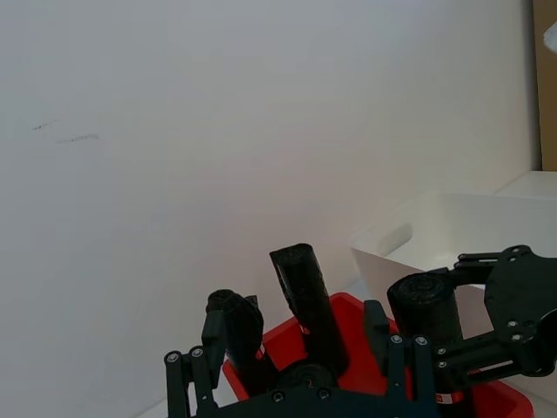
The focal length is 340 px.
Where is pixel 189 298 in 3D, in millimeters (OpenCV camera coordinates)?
(-122, 127, 461)

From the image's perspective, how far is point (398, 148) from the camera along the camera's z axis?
0.594 meters

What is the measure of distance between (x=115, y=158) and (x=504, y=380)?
1.593 ft

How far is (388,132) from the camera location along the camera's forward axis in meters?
0.579

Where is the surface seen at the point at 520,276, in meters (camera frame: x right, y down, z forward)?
(0.148, 0.045, 0.209)

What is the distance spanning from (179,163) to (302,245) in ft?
0.610

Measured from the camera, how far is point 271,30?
0.462 metres

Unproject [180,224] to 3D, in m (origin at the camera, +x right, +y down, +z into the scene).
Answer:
(-0.128, 0.026, 0.444)

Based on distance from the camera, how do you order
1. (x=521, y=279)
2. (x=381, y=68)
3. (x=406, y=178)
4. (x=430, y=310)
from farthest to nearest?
(x=406, y=178) > (x=381, y=68) > (x=430, y=310) > (x=521, y=279)

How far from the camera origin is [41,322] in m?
0.385

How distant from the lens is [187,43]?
0.418 m

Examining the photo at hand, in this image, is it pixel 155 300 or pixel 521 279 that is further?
pixel 155 300

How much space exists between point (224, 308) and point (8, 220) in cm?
25.0

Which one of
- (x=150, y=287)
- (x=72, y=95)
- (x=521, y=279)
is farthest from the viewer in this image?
(x=150, y=287)

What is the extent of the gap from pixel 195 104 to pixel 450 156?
0.490m

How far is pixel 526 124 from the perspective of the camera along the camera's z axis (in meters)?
0.752

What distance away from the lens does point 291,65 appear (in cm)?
48.3

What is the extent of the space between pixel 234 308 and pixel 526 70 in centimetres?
78.6

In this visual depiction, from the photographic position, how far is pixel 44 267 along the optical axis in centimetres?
38.1

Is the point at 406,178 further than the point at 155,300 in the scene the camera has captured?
Yes

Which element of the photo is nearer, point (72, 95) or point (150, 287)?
point (72, 95)

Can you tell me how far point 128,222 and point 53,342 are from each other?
160mm

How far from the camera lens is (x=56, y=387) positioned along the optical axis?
0.400m
